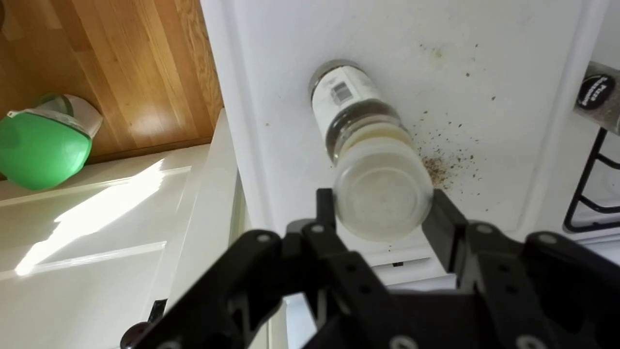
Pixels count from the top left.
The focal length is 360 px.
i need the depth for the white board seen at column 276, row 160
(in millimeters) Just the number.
293
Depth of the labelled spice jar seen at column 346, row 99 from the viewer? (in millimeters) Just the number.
206
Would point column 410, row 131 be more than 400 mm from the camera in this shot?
No.
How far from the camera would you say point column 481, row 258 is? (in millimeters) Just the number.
101
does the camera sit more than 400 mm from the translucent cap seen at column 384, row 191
No.
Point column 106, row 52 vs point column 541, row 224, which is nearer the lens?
point column 541, row 224
